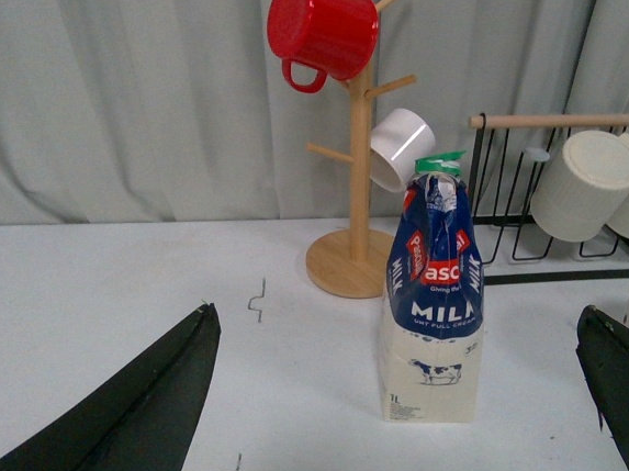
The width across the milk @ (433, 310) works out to 68 mm.
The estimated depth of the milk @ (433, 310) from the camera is 271 mm.
